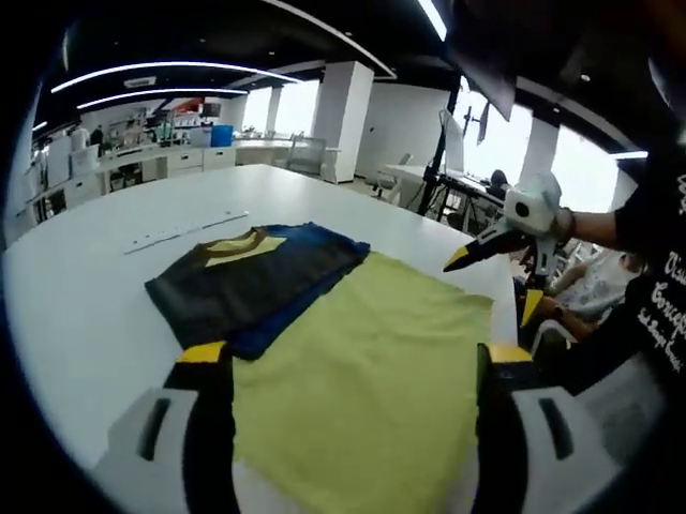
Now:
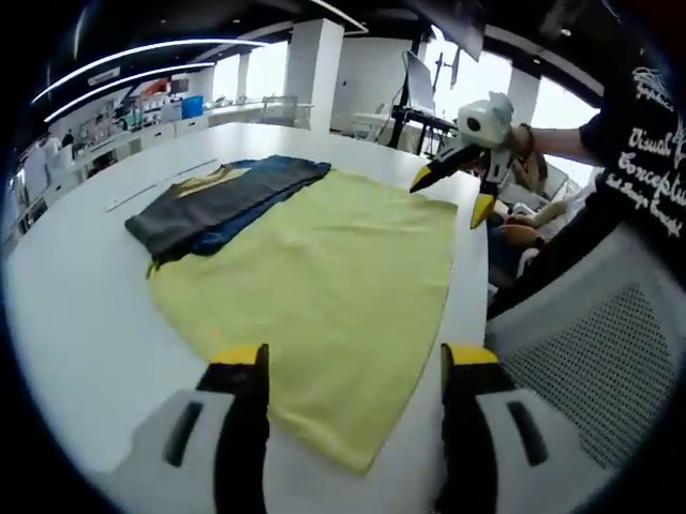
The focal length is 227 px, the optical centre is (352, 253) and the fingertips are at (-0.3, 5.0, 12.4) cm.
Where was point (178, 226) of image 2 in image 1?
[212, 315]
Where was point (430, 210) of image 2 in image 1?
[469, 308]
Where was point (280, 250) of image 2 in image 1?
[327, 364]
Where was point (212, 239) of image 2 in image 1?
[252, 340]
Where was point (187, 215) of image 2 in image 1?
[219, 300]
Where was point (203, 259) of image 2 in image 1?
[242, 364]
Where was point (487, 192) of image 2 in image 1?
[536, 287]
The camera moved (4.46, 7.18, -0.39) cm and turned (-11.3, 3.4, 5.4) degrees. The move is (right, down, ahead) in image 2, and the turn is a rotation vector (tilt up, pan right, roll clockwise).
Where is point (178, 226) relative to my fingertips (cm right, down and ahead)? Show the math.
Match in image 1: (212, 315)
Lens distortion: too large to triangulate
Estimated depth ~ 20.9 cm
Right of the camera ~ -20.6 cm
Down from the camera ~ -3.3 cm
Offset = (right, down, depth) - fingertips = (-20.6, -3.3, 20.9) - (-0.3, 5.0, 12.4) = (-20.3, -8.3, 8.5) cm
Between the fingers? no
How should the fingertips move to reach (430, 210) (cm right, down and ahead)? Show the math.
Match in image 1: (469, 308)
Lens distortion: too large to triangulate
Estimated depth ~ 33.3 cm
Right of the camera ~ 12.1 cm
Down from the camera ~ -6.7 cm
Offset = (right, down, depth) - fingertips = (12.1, -6.7, 33.3) - (-0.3, 5.0, 12.4) = (12.4, -11.7, 20.9) cm
Between the fingers? no
